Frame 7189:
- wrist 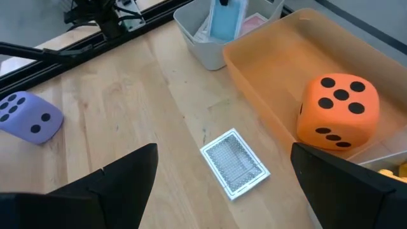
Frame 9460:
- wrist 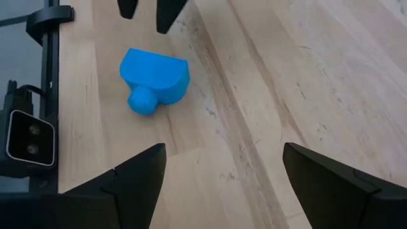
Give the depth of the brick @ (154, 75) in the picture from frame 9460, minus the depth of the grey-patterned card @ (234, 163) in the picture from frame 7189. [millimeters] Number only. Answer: -108
